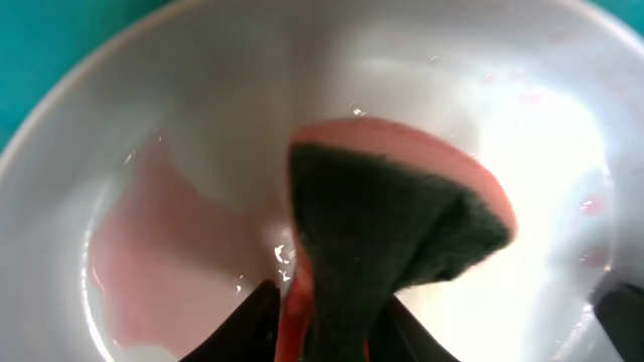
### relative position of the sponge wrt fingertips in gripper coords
Move the gripper 0.9 inches to the right, 0.9 inches up and 0.3 inches forward.

